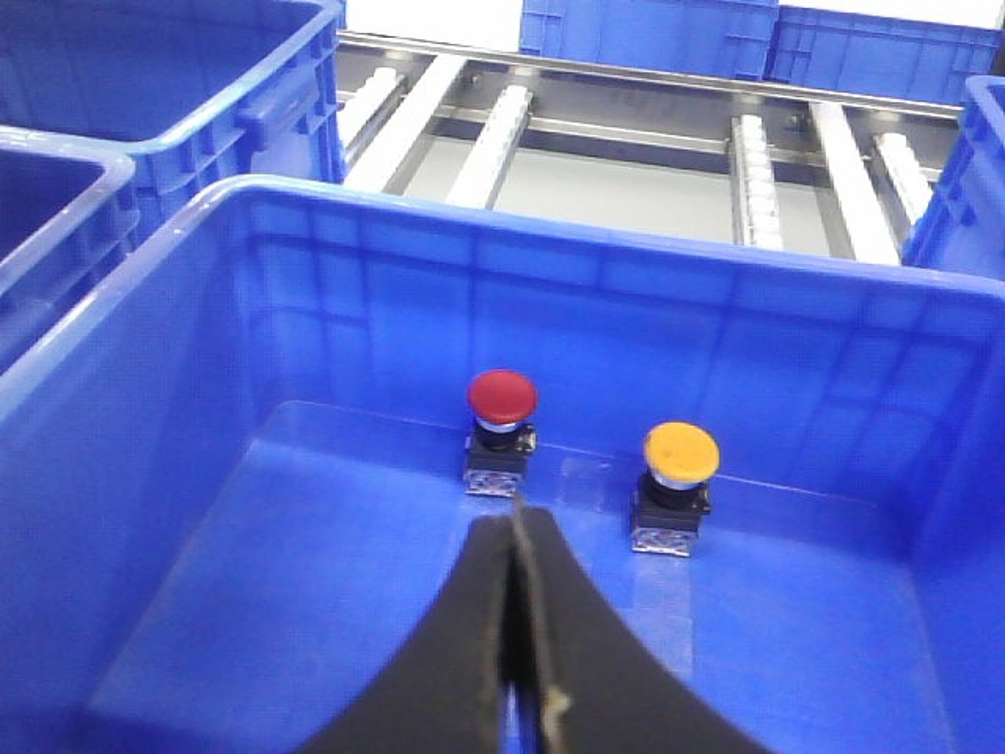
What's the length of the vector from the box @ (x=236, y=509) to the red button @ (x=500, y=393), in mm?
~170 mm
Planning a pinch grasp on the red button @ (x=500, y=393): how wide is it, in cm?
About 3.7 cm across.
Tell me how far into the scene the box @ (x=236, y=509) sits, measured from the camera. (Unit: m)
0.453 m from the camera.
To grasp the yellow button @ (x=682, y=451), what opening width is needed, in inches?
Somewhere near 1.5 in.
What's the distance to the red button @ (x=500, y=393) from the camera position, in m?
0.429 m or so.
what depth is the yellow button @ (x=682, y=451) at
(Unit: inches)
15.9 in, roughly.
